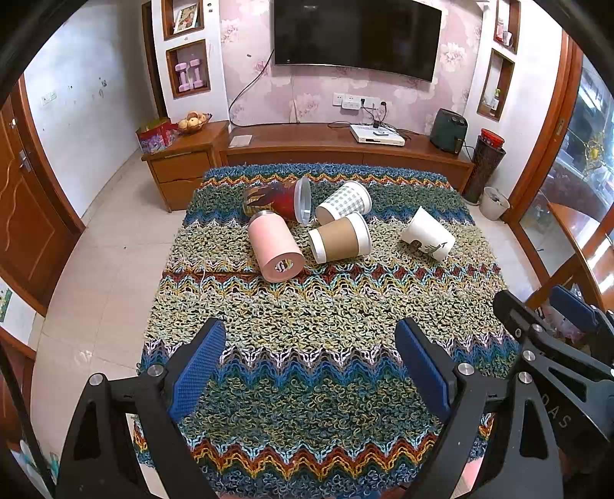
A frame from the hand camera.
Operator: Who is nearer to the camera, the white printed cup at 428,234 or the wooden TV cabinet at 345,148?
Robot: the white printed cup
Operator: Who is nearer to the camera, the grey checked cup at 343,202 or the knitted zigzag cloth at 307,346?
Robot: the knitted zigzag cloth
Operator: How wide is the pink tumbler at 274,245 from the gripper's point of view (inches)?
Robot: 2.4 in
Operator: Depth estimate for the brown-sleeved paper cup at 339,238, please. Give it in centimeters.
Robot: 34.2 cm
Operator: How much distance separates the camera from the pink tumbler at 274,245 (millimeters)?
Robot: 323 mm
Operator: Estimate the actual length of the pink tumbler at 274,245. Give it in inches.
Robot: 4.4 in
